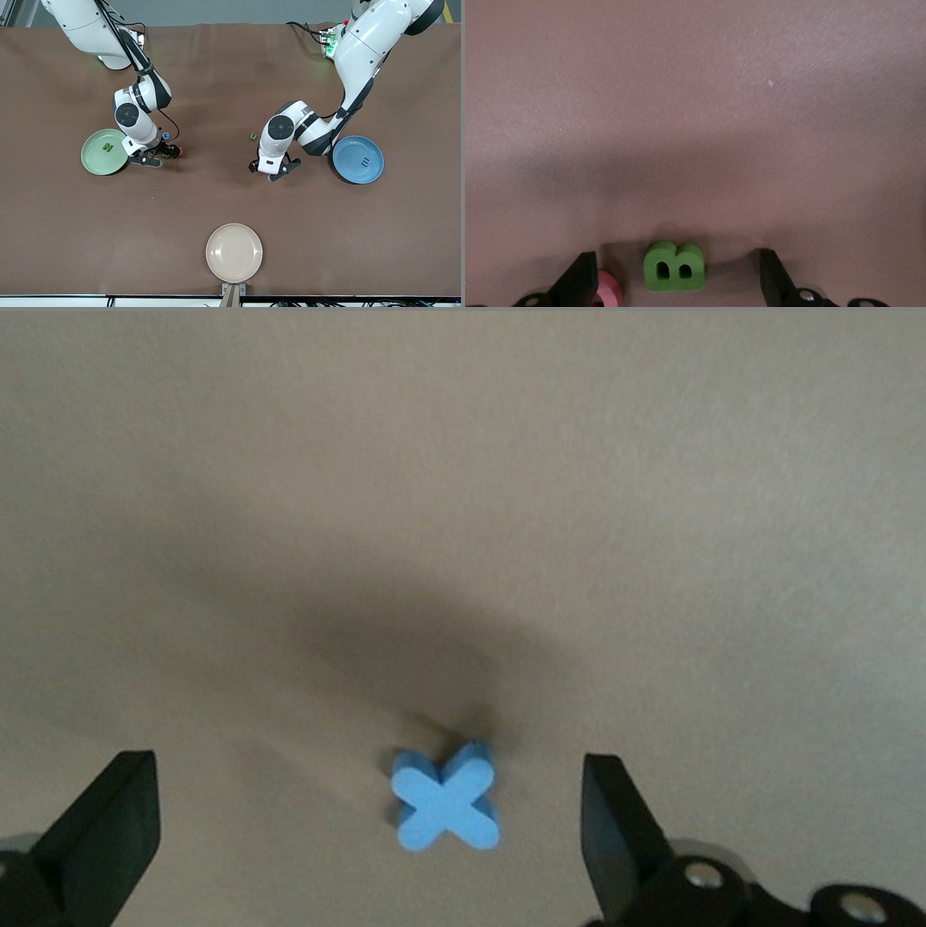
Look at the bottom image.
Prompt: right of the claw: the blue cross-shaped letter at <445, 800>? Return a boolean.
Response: true

